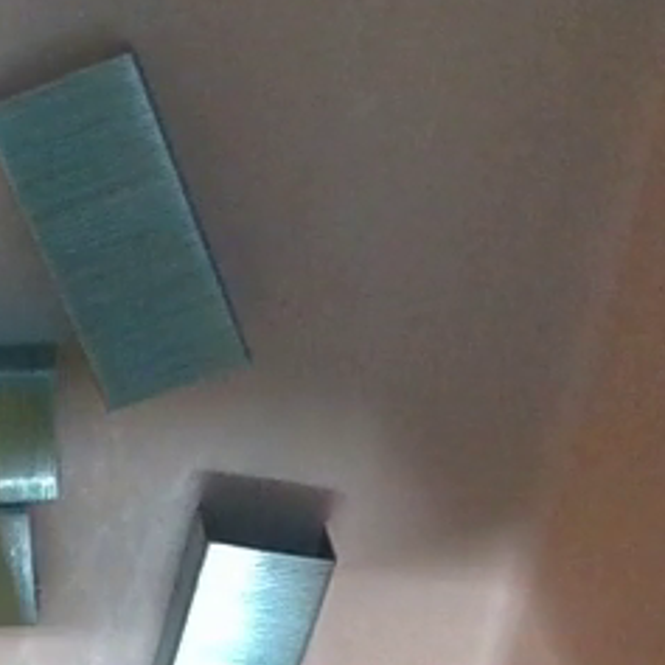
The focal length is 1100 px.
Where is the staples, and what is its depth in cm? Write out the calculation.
Position in the image: (116, 225)
Edge pixels: (55, 79), (175, 388)
Span in the image = sqrt((175 - 55)^2 + (388 - 79)^2) = 331 px
True span ≈ 2.7 cm
Distance from the camera = focal length * true span / span in the image = 1100 * 2.7 / 331 = 9.0 cm
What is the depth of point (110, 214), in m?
0.09
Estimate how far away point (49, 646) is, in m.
0.11
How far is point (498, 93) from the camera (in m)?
0.09
